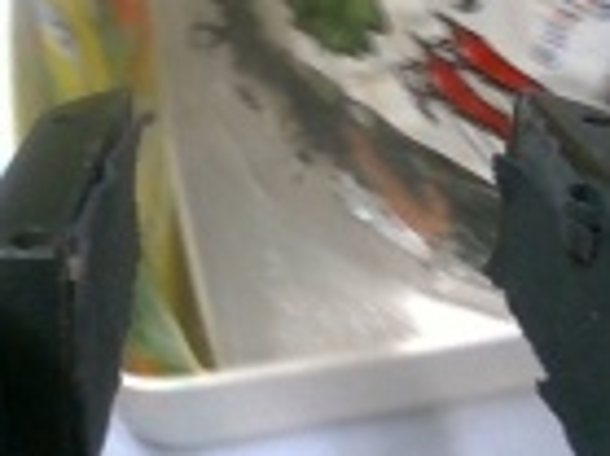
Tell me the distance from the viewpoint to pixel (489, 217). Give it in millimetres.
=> 250 mm.
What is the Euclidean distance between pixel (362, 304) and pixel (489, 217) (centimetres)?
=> 5.1 cm.
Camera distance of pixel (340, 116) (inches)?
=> 10.4 in.
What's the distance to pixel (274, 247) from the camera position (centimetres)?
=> 29.3 cm.
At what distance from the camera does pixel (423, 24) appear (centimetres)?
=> 22.9 cm.
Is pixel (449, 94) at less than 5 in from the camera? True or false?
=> False.
